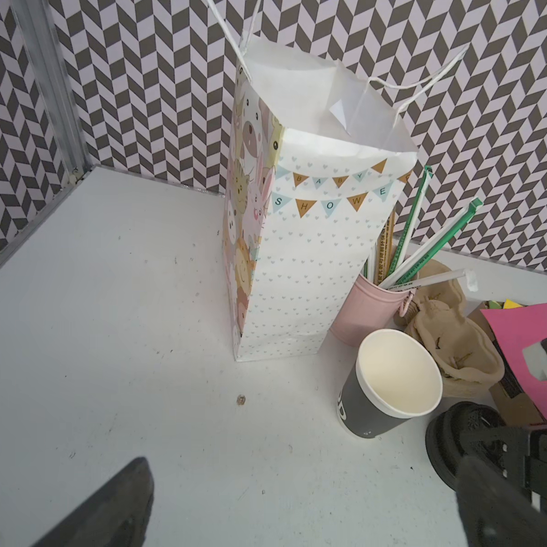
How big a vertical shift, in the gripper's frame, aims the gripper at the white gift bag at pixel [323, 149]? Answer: 0.080 m up
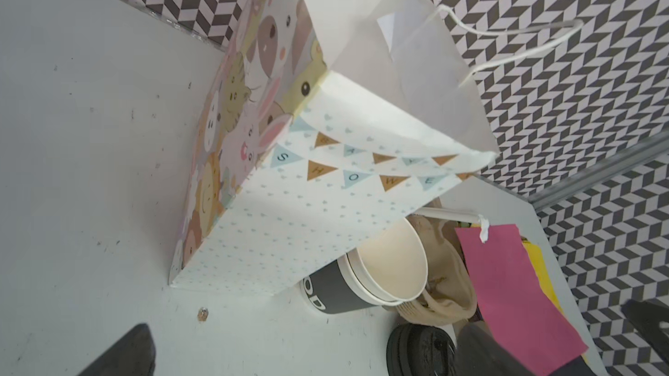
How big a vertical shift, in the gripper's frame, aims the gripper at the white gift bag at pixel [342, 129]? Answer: 0.042 m up
